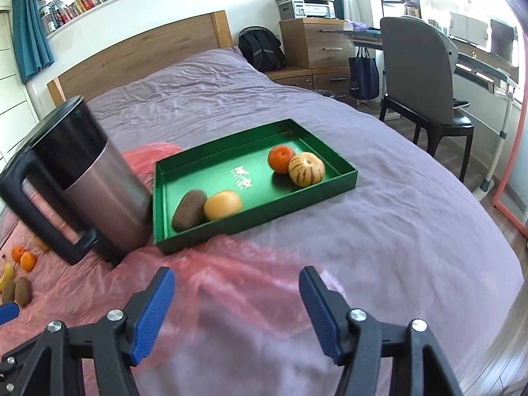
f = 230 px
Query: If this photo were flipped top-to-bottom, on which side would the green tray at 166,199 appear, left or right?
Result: left
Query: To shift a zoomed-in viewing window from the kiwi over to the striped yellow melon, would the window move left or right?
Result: right
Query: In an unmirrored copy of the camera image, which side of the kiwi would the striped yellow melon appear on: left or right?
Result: right
